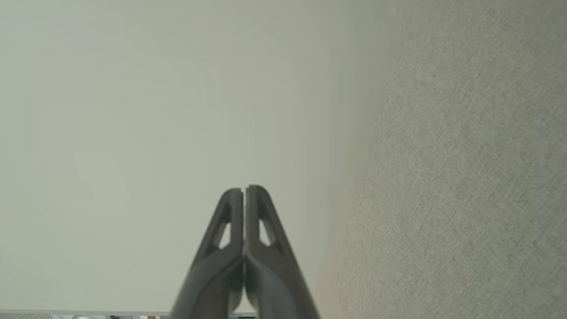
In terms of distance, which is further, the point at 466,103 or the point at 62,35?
the point at 62,35

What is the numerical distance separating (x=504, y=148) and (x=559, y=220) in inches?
1.68

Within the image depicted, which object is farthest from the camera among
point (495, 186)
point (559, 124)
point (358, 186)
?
point (358, 186)

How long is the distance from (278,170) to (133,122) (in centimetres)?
33.4

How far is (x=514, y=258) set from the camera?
18.1cm

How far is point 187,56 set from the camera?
69.2 cm

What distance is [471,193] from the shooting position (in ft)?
0.699

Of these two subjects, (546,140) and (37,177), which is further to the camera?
(37,177)

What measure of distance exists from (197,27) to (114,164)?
0.362m

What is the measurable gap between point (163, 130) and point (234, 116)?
0.154m

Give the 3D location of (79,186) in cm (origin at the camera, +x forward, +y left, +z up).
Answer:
(82.7, 47.7, -6.2)

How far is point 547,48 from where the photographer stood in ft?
0.549

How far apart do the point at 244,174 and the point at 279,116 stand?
0.165 metres

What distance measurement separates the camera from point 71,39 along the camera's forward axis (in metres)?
0.651

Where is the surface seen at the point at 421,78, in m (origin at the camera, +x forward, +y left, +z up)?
(0.274, -0.095, 0.057)

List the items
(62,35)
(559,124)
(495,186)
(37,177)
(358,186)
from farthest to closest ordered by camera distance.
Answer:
(37,177) → (62,35) → (358,186) → (495,186) → (559,124)

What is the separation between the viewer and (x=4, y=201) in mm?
828

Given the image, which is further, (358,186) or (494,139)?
(358,186)

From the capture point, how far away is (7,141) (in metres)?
0.745

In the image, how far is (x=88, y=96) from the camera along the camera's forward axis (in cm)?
71.4

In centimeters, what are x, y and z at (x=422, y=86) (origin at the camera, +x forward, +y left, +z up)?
(27.1, -9.4, 5.0)

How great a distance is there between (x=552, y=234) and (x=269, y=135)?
66.2cm

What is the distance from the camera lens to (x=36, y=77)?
2.225ft
